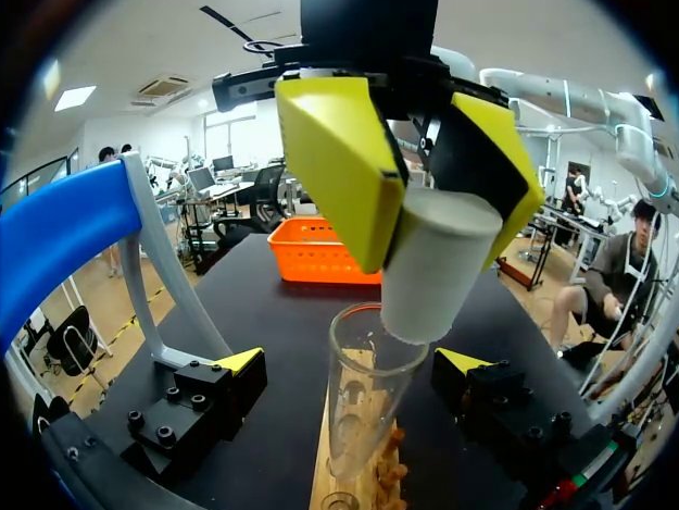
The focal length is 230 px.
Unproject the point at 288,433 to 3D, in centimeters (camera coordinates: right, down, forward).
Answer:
(-5.6, 18.5, 18.4)

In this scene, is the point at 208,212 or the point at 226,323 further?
the point at 208,212

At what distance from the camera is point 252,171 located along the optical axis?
466.5 cm

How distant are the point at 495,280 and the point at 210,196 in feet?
6.256

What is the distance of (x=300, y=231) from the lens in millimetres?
539

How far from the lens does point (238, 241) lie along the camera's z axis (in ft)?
4.753

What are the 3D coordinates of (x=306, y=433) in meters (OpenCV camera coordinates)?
(-0.036, 0.184, 0.186)

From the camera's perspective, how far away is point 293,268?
16.97 inches

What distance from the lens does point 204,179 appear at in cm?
183.3

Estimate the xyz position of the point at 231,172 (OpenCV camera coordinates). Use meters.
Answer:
(-2.528, -1.963, 4.768)

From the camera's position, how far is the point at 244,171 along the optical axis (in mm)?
4705

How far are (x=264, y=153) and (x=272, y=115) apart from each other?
0.955 meters

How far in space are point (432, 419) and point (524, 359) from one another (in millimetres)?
192

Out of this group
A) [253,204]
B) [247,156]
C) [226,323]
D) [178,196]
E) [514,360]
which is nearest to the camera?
[514,360]

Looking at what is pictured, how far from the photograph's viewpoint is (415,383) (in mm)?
243

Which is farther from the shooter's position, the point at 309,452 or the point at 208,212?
the point at 208,212

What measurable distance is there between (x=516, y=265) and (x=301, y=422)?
301.7cm

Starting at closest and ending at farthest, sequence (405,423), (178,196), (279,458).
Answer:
(279,458)
(405,423)
(178,196)

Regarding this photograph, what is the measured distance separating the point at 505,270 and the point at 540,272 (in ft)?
1.380

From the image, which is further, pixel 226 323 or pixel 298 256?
pixel 298 256

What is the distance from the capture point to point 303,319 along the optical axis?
356mm

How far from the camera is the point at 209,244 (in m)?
2.252

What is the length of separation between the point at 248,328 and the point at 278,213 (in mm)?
1540
